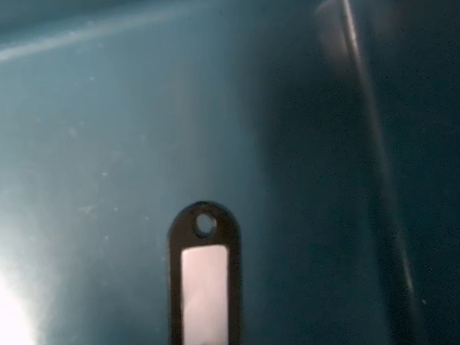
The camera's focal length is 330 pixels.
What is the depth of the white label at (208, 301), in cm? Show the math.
Real size ~ 1.4 cm
Edge pixels: (181, 301), (228, 301)
Size in pixels = 228 - 181 = 47 px
Depth = focal length * real size / size in pixels = 330 * 1.4 / 47 = 9.8 cm
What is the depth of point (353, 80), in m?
0.107
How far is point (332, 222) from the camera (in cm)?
10.9
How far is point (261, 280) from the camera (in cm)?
10.4
